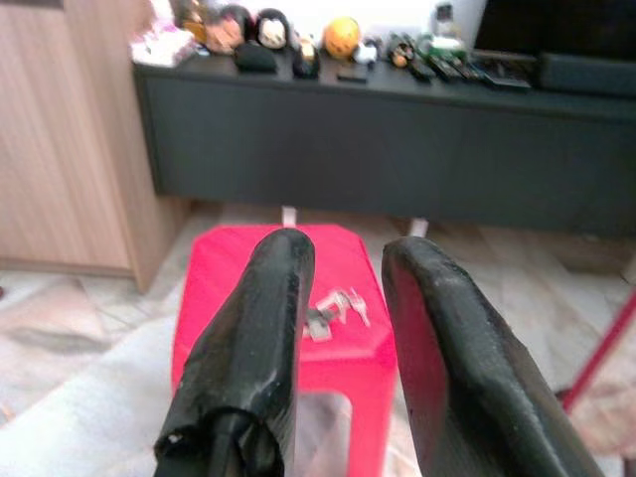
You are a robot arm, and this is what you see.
Query: In terms of distance to the camera, which is greater: the keys at (334, 307) or the point at (231, 28)?
Result: point at (231, 28)
Query: Report the depth value at the point at (332, 335). In cm, please. Number only.
Result: 47.9
Query: What distance is the point at (406, 61) from the camera at? In cm, please. Number only.
Result: 112.0
Query: If I'm looking through this camera, how far away is the point at (185, 14)? In cm, please. Number only.
Result: 113.1
